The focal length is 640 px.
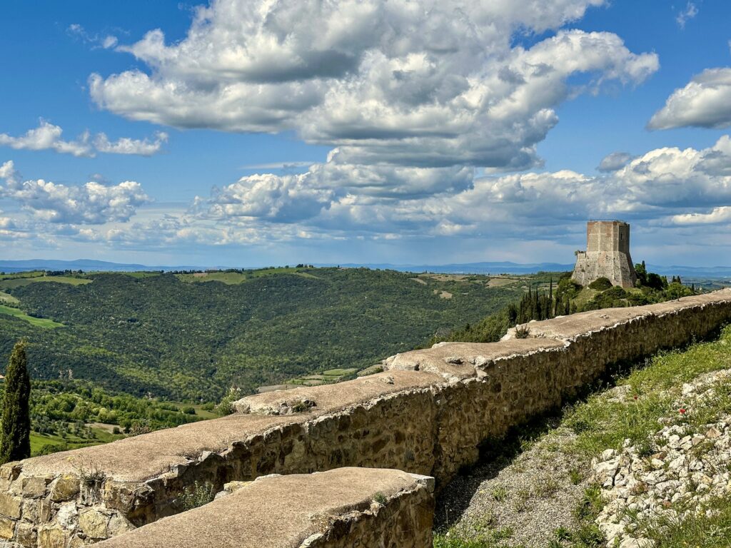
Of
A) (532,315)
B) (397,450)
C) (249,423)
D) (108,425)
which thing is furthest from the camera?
(108,425)

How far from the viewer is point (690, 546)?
21.4 feet

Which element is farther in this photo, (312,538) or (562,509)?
(562,509)

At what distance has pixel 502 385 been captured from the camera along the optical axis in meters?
11.5

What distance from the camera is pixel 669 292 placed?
147 feet

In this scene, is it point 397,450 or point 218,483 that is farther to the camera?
point 397,450

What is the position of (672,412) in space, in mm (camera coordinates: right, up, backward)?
(4770, -2160, -9883)

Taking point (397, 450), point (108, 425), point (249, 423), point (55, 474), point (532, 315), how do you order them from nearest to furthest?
point (55, 474), point (249, 423), point (397, 450), point (532, 315), point (108, 425)

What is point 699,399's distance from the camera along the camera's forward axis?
10.0m

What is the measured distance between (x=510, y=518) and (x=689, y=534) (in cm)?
251

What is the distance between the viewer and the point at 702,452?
27.3ft

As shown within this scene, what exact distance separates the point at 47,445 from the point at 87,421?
2209cm

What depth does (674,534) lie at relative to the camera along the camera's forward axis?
6.88 meters

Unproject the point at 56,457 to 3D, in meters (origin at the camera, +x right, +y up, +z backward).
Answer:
(-2.98, -1.77, -6.13)

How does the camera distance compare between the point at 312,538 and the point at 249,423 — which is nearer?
the point at 312,538

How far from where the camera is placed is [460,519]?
9.02 meters

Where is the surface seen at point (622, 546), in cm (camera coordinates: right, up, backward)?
(295, -313, -729)

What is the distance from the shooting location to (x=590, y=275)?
67.4 m

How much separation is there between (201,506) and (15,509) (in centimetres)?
223

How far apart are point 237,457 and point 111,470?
139cm

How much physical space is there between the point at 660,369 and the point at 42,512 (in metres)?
12.2

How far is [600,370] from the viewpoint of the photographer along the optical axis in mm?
14258

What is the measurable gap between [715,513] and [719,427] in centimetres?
204
